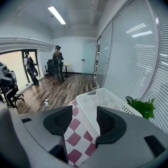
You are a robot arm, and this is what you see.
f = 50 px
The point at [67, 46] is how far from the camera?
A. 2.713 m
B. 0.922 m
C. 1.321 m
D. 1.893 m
A
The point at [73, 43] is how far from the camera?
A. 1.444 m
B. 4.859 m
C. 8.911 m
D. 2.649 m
D
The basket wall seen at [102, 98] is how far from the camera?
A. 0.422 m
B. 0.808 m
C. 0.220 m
A
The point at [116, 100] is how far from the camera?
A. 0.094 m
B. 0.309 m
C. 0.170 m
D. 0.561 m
B
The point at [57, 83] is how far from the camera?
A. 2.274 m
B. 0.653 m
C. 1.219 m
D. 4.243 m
A
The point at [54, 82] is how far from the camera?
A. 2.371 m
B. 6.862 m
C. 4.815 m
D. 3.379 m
A
